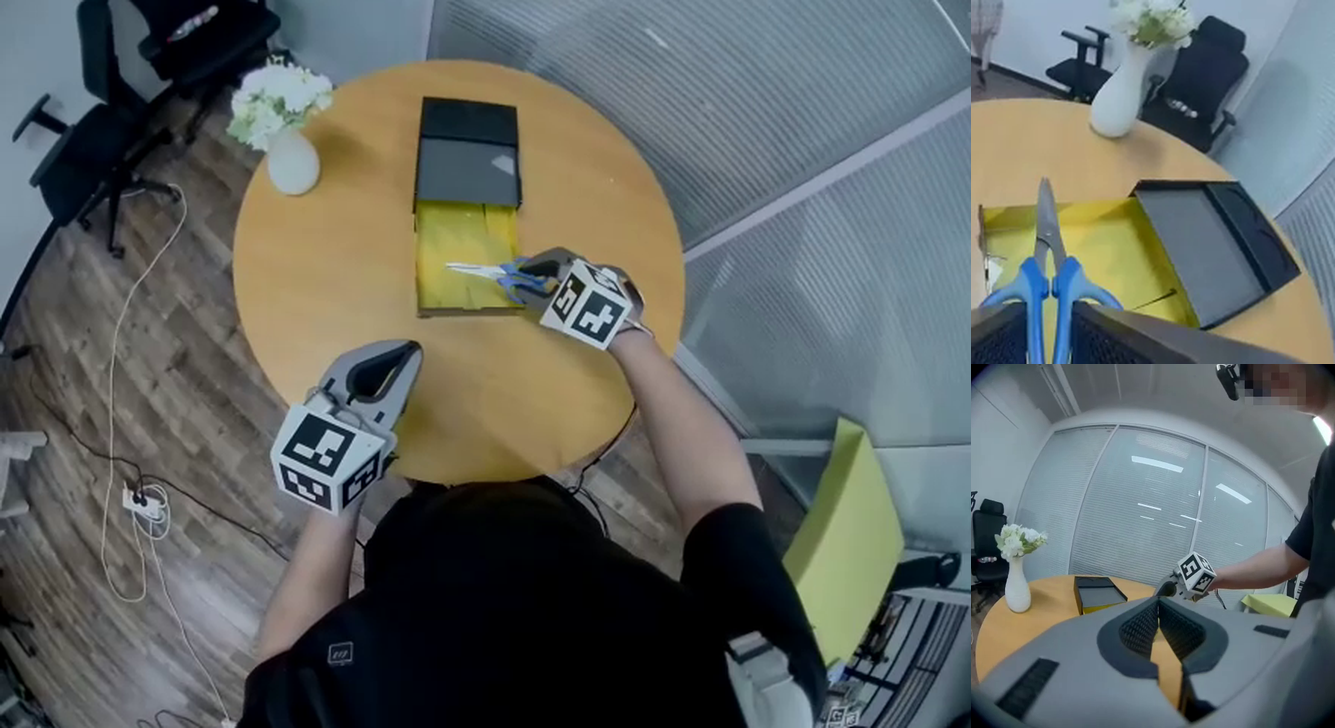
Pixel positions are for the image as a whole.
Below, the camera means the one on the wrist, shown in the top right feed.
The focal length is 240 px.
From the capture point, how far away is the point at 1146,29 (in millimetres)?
383

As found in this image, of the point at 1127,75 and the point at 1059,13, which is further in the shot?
the point at 1059,13

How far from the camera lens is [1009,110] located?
445mm

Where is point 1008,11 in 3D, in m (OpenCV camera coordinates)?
(-1.201, -1.670, 1.718)

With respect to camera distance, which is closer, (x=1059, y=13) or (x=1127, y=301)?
(x=1127, y=301)

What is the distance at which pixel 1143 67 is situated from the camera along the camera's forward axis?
0.473 meters

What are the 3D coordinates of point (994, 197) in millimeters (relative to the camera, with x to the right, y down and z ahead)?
(-215, 22, 281)

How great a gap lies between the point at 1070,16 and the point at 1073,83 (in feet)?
2.534

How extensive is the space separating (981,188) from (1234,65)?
190.5 cm

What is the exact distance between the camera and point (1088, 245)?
308 millimetres

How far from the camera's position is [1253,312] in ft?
1.288

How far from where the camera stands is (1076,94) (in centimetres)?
158.2

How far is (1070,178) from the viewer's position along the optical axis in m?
0.387

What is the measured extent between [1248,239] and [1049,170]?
33.3 cm

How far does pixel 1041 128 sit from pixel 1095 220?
0.250 metres

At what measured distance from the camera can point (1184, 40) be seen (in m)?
0.421

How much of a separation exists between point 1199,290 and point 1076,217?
0.178m

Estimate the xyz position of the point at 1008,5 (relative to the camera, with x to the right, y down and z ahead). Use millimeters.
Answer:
(-1179, -1714, 1680)

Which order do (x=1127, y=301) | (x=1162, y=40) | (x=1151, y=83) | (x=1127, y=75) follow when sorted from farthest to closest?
(x=1151, y=83) > (x=1127, y=75) > (x=1162, y=40) > (x=1127, y=301)

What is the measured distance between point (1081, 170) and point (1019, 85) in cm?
220.3

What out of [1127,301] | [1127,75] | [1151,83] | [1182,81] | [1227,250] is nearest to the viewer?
[1127,301]

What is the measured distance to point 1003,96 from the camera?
1.767 meters

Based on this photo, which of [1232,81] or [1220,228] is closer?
[1220,228]
